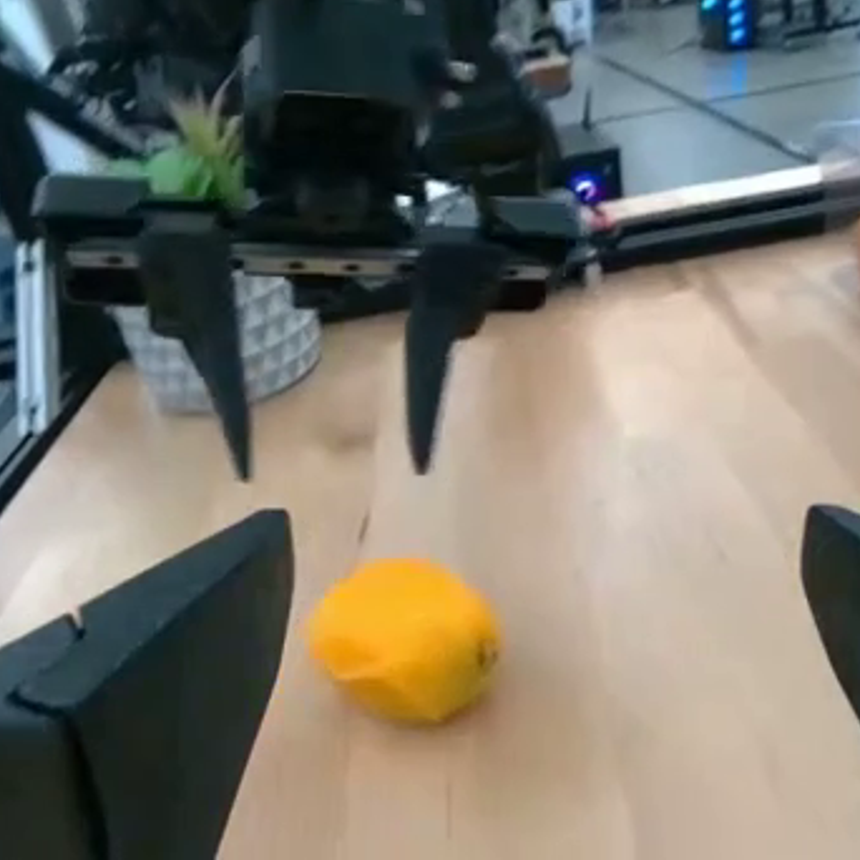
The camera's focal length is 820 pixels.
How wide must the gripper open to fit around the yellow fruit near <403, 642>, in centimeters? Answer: 6.4 cm
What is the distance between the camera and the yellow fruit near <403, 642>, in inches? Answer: 11.2 in
